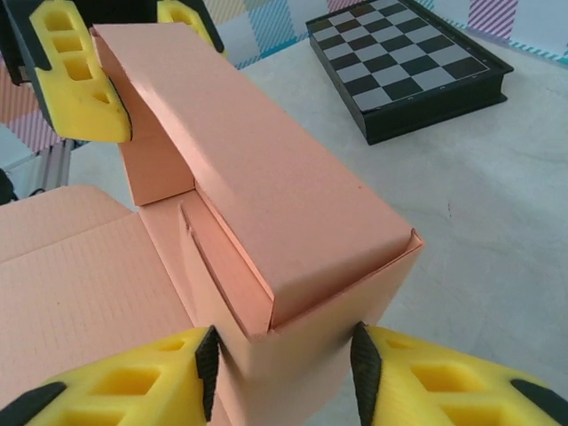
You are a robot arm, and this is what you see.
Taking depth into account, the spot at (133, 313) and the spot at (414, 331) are twenty-two centimetres apart.
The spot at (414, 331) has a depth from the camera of twenty-nine centimetres.
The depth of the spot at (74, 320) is sixteen centimetres.
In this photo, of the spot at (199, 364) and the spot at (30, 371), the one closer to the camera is the spot at (199, 364).
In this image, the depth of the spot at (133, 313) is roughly sixteen centimetres.
